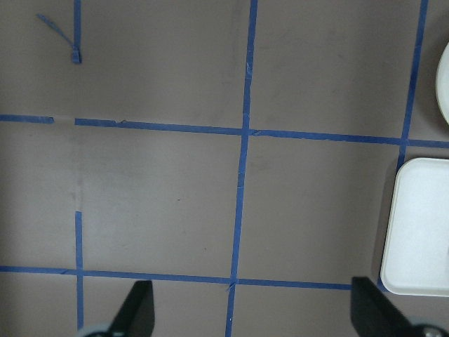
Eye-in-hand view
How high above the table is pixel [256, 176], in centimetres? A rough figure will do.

0 cm.

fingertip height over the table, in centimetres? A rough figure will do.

34 cm.

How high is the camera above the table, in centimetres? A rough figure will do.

49 cm.

